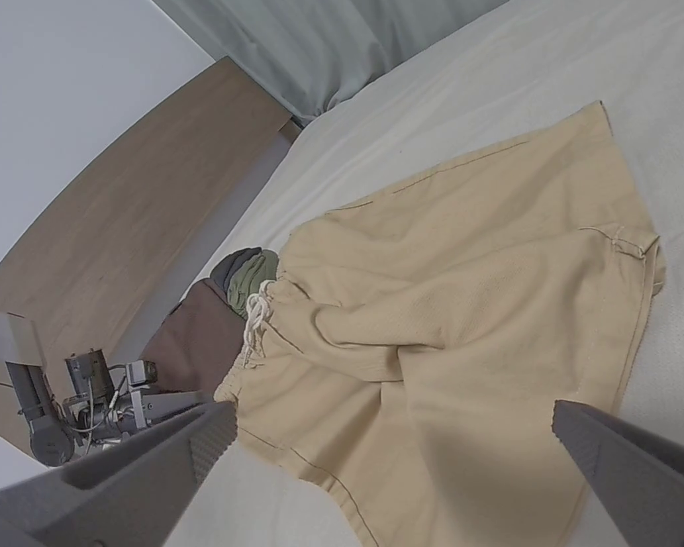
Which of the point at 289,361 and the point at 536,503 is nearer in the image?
the point at 536,503

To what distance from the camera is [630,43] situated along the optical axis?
0.858 ft

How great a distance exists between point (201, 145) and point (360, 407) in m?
1.167

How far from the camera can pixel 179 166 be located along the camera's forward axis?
108.3 centimetres

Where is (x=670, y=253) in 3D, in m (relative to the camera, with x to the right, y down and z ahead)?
(0.190, -0.007, 0.146)

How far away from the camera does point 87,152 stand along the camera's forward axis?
94.6cm

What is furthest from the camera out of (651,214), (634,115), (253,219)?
(253,219)

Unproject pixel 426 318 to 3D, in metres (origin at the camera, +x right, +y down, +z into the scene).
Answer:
(0.051, 0.028, 0.207)

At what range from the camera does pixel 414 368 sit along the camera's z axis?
0.203m

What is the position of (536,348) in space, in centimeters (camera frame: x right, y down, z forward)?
(9.8, 4.1, 15.7)

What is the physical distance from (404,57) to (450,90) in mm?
645

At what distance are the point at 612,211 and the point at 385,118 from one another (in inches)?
24.42

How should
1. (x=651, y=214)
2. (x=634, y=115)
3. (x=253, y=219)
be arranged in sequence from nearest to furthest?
(x=651, y=214), (x=634, y=115), (x=253, y=219)

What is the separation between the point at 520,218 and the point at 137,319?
1028 mm

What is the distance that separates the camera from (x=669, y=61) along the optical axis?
203mm

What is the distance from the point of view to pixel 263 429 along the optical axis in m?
0.343

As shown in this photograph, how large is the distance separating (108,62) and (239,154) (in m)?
0.624

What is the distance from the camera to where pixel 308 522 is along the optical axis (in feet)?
0.795

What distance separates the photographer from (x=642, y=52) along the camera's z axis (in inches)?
9.38

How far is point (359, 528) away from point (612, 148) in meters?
0.319

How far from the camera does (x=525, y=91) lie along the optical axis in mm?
368

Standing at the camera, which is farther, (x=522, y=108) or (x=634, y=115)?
(x=522, y=108)

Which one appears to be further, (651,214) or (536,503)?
(651,214)
